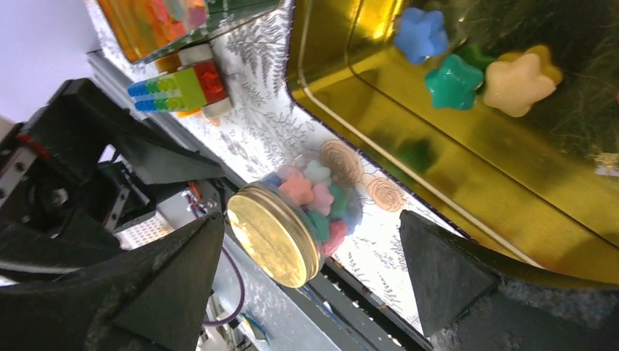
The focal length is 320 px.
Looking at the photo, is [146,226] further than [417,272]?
Yes

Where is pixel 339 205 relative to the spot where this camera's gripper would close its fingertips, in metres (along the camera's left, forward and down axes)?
(-0.021, 0.086, 0.001)

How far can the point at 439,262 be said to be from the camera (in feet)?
0.332

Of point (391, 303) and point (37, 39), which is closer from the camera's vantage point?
point (391, 303)

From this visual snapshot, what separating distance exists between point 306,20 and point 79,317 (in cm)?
11.4

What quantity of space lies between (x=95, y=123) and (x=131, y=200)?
7.42 inches

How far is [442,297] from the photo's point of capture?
0.099 meters

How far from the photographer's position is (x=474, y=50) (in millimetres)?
134

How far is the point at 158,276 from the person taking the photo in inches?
3.44

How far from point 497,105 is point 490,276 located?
0.279 ft

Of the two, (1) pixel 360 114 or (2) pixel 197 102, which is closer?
(1) pixel 360 114

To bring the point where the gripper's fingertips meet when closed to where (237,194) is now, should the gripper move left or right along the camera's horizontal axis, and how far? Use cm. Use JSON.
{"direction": "left", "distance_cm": 5.1}

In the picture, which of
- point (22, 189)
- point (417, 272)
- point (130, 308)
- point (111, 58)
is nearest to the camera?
point (130, 308)

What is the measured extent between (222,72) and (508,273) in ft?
0.897

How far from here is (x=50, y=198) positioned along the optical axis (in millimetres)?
209

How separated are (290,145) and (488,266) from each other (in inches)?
8.06

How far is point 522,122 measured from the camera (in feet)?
0.440

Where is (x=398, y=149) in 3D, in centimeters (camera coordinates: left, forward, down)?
(-3.8, 13.8, -1.3)

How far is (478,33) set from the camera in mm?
130

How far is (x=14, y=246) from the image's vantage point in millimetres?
158

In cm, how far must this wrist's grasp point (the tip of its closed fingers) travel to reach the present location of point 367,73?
7.7

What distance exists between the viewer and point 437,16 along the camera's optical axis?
0.129m

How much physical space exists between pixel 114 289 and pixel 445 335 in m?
0.093

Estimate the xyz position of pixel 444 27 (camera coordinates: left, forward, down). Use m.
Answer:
(-0.058, 0.136, -0.066)

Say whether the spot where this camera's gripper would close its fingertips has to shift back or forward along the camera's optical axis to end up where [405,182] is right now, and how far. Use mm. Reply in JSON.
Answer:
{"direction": "back", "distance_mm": 18}

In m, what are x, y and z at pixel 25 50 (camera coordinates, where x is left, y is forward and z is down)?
(0.457, 0.497, -0.204)

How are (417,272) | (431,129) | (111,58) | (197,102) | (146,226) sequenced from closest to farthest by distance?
(417,272) < (431,129) < (197,102) < (111,58) < (146,226)
